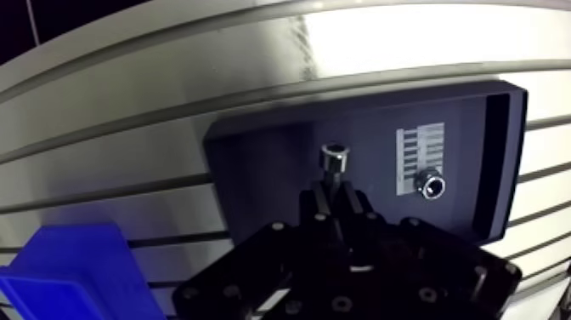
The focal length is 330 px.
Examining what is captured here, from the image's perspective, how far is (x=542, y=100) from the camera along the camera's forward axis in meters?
0.19

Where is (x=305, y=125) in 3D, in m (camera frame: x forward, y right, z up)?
(0.200, 0.020, 0.023)

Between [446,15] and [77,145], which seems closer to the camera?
[446,15]

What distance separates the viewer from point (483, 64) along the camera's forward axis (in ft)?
0.61

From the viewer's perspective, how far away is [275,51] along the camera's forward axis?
0.18 m

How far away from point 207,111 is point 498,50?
20.5 cm

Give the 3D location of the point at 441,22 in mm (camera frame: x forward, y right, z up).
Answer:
(173, 106, 89)

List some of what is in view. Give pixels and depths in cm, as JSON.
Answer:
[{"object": "pale striped label", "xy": [420, 146], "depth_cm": 20.4}, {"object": "dark tray", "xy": [254, 170], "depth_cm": 21.3}, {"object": "bolt", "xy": [334, 157], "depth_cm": 15.8}]

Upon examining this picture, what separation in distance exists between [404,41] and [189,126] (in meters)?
0.15

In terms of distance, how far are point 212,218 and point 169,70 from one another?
0.364 feet

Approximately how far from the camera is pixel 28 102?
0.632 feet

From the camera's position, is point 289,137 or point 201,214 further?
point 201,214

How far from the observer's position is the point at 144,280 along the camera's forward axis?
26.6cm

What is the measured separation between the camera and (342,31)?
17.8 cm

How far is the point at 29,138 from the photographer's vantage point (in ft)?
0.67

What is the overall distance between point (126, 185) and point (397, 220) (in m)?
0.20

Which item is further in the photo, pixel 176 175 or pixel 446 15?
pixel 176 175

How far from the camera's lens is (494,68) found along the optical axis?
18.7 centimetres
